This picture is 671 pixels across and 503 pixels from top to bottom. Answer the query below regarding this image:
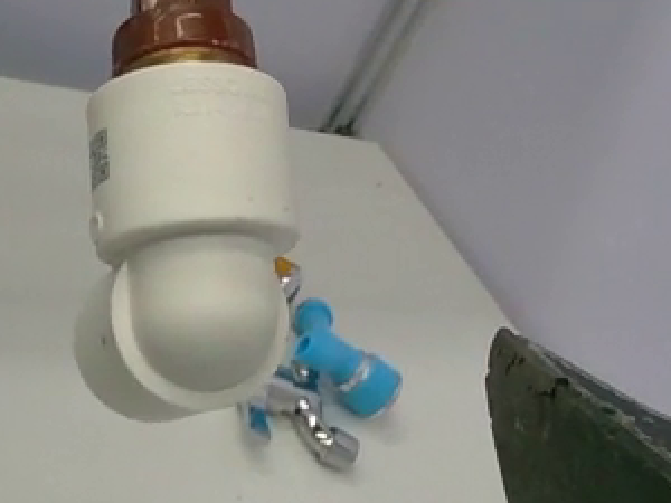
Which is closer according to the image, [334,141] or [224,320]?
[224,320]

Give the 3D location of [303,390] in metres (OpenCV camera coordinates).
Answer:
(-0.021, 0.087, 0.556)

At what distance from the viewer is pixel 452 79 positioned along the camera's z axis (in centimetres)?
88.4

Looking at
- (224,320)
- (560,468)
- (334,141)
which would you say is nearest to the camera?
(560,468)

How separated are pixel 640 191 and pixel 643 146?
36 millimetres

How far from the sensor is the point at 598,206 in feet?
2.45

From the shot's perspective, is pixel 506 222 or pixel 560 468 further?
pixel 506 222

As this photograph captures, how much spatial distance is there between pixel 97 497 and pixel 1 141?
0.31m

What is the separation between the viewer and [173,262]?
0.14 meters

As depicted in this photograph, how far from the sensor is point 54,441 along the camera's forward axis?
0.46 metres

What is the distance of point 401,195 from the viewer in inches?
34.84

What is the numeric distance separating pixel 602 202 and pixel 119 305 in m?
0.66

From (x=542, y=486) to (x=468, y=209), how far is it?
2.440ft

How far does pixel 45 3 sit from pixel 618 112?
0.50 metres

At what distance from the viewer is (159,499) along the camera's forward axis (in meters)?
0.47

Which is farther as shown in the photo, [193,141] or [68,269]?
[68,269]

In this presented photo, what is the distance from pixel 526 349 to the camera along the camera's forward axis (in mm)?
138

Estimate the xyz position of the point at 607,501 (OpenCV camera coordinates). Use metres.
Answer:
(0.031, 0.029, 0.104)

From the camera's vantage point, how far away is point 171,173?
0.14 meters

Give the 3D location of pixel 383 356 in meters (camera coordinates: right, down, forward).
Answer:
(0.035, 0.078, 0.664)

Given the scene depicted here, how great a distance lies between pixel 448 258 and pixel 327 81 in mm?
258

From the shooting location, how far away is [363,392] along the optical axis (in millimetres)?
575

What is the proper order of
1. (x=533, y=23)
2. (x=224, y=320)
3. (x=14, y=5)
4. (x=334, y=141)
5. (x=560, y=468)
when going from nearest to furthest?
(x=560, y=468) < (x=224, y=320) < (x=14, y=5) < (x=533, y=23) < (x=334, y=141)
